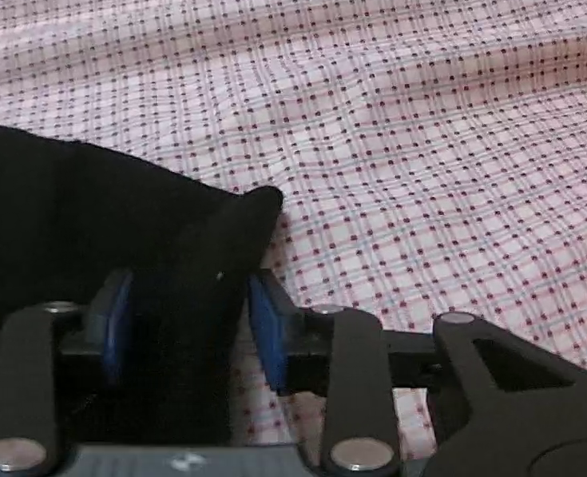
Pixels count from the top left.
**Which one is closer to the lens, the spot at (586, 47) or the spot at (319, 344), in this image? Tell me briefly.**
Should be the spot at (319, 344).

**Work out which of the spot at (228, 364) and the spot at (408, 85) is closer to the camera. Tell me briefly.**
The spot at (228, 364), by the look of it.

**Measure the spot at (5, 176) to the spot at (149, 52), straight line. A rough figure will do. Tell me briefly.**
Roughly 10cm in a straight line.

